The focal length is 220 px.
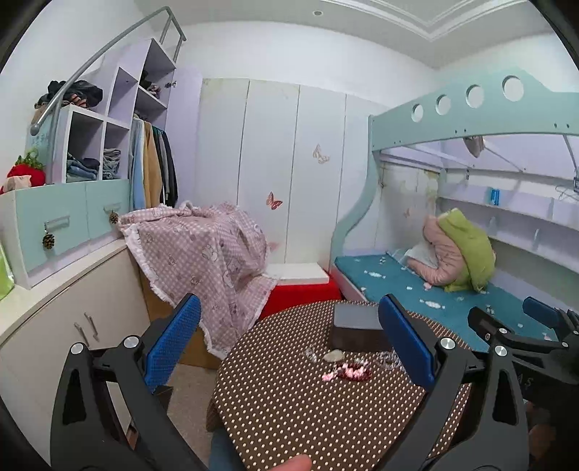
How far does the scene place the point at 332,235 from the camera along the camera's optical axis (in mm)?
1811

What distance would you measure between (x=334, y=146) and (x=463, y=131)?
105.2cm

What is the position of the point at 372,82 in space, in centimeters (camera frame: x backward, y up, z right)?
(-156.7, 135.5, 74.2)

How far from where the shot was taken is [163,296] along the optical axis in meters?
0.90

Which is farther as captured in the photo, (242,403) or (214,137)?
(214,137)

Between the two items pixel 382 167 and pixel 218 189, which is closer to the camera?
pixel 218 189

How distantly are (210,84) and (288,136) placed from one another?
2.506 ft

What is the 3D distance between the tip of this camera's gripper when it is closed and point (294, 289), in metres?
1.39

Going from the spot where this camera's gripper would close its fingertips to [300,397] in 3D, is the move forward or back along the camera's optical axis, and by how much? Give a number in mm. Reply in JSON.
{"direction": "forward", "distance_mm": 168}

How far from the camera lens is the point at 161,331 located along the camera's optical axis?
76mm

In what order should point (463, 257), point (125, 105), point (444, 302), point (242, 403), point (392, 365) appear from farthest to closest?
1. point (463, 257)
2. point (444, 302)
3. point (125, 105)
4. point (392, 365)
5. point (242, 403)

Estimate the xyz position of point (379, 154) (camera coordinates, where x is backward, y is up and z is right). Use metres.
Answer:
(-1.680, 0.661, 0.749)

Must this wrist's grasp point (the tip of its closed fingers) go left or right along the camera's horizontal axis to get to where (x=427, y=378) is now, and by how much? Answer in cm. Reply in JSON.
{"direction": "right", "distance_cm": 5.0}

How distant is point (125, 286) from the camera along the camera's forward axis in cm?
77.0

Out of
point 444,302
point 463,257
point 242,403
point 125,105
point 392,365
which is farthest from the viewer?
point 463,257

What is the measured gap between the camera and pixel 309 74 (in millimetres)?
1483

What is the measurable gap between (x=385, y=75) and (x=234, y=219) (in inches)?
74.66

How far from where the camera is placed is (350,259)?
178.4cm

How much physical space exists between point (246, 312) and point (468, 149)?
1.50 m

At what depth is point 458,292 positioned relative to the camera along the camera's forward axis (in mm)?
1172

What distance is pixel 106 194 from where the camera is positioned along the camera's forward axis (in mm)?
730

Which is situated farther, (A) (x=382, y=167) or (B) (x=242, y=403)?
(A) (x=382, y=167)

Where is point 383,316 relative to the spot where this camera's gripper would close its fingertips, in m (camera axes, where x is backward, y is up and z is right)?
(0.023, -0.010, 0.051)

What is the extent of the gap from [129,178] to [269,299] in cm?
114.9

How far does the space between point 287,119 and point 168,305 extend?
149.3 cm

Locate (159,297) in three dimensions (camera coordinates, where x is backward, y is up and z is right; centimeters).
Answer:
(-88.4, -30.0, -61.5)

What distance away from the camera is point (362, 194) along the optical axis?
69.15 inches
